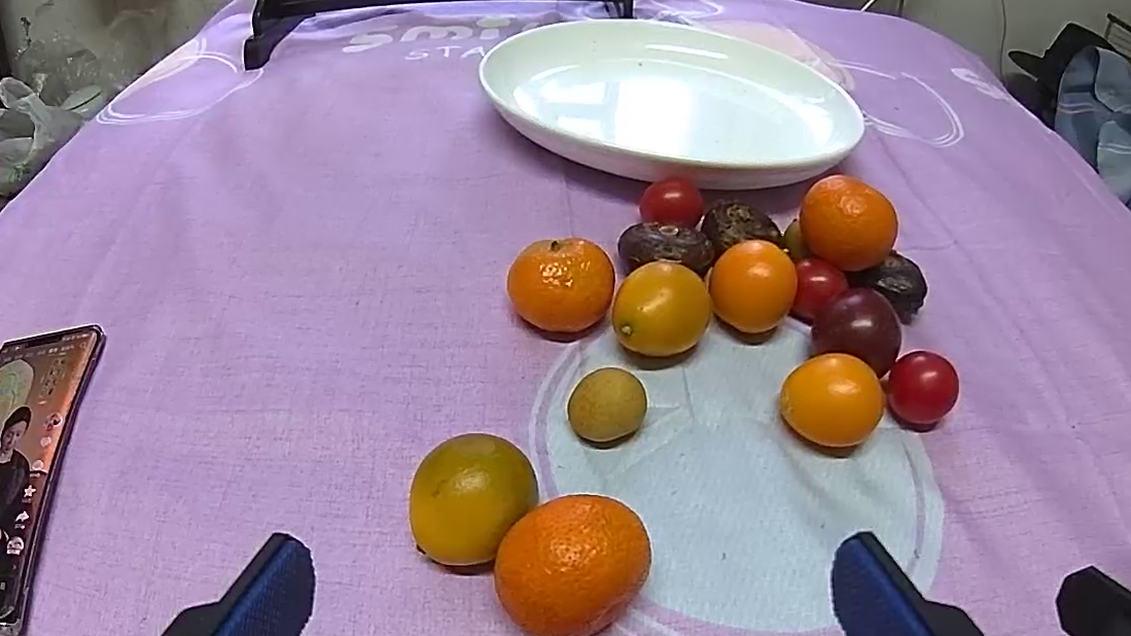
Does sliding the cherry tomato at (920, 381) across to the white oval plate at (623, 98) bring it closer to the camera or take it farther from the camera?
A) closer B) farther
B
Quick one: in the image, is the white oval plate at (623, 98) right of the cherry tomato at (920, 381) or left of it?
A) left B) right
A
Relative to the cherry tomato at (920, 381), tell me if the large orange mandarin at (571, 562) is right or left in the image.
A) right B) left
B
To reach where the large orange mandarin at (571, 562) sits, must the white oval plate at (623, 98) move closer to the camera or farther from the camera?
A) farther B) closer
B
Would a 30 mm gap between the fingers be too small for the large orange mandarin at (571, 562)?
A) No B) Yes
B
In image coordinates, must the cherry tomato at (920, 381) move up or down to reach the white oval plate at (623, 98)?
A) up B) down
A
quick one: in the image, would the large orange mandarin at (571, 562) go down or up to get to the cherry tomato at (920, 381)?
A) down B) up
B
